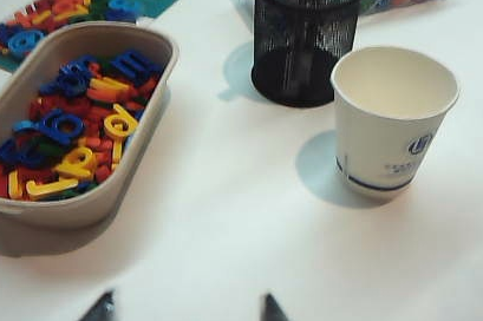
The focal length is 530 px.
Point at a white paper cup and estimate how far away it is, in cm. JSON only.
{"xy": [391, 119], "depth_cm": 30.0}
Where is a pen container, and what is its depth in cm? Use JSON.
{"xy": [305, 28], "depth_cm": 38.4}
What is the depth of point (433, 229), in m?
0.346
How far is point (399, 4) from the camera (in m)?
0.539
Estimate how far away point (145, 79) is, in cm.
43.1
